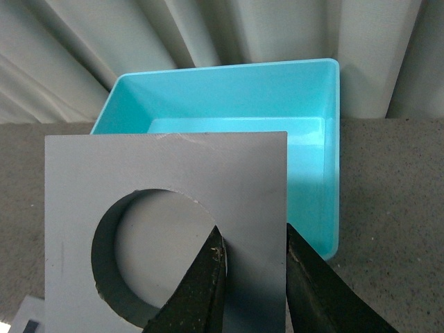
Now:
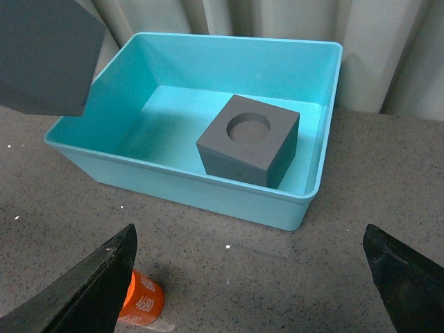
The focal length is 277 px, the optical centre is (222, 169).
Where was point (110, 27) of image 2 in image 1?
[94, 71]
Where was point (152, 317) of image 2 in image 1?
out of view
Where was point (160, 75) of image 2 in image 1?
[153, 110]
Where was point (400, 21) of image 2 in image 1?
[398, 33]
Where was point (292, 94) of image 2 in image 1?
[292, 111]
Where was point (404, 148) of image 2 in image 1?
[418, 156]
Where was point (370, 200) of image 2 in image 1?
[390, 221]
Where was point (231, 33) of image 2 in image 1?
[217, 59]
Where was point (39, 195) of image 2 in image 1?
hidden
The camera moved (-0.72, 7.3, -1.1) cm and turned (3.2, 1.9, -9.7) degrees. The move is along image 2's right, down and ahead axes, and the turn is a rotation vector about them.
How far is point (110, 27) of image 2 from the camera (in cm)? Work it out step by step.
Same point in image 1: (94, 71)
Lens distortion: small
Corrected for the turn = (94, 71) rotated by (-3.2, -1.9, 9.7) degrees = (103, 66)
Disparity in y = 66 - 27 = 39 px
Pixels from centre = 66 - 169 = -103 px
Depth = (focal length * move down - pixels from centre * move ahead) / disparity = (277 * 7.3 - (-103) * (-1.1)) / 39 = (2022.1 - 113.3) / 39 = 1908.8 / 39 = 48.9 cm
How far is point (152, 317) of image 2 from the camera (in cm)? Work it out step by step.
Same point in image 1: out of view, so can't triangulate
Depth ≈ 28.0 cm
